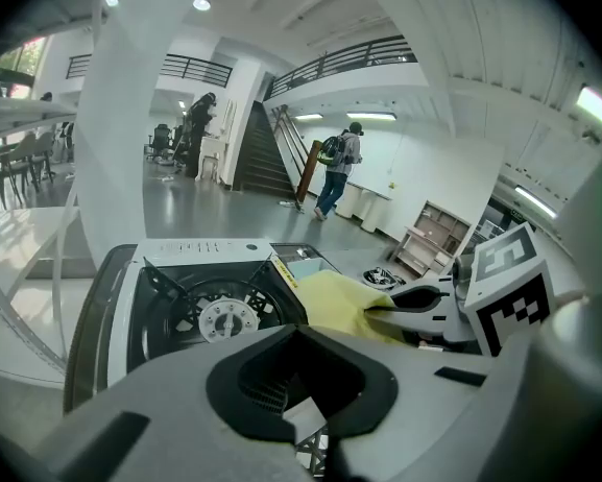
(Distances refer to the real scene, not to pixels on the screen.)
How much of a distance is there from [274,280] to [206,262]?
0.115 m

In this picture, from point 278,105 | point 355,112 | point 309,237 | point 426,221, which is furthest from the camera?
point 278,105

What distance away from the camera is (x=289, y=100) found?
11.318ft

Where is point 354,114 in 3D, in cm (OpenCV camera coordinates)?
(119.3, -279.6, 285.5)

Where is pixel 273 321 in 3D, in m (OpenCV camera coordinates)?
(-0.033, 0.100, 0.177)

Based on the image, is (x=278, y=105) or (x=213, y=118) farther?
(x=278, y=105)

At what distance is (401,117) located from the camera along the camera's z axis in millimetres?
2491

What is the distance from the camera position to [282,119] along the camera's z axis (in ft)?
12.418

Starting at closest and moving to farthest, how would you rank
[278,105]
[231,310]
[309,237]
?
[231,310] < [309,237] < [278,105]

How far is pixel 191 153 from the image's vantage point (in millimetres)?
2178

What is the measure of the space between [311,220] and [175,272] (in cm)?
241.0

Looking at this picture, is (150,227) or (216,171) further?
(216,171)

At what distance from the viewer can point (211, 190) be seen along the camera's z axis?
2195 millimetres

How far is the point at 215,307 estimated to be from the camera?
0.166 meters

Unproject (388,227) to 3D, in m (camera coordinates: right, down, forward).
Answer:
(1.756, -0.269, 2.935)

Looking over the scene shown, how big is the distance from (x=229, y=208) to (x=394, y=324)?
83.28 inches

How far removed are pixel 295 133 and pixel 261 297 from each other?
419.1cm

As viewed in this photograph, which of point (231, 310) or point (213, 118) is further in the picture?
point (213, 118)

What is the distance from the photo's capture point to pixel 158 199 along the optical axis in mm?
1494

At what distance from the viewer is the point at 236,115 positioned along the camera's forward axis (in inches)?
81.16

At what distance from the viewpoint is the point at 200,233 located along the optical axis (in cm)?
132.8

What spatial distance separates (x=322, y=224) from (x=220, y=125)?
2.726 m

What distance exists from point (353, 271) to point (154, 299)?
70.71 inches
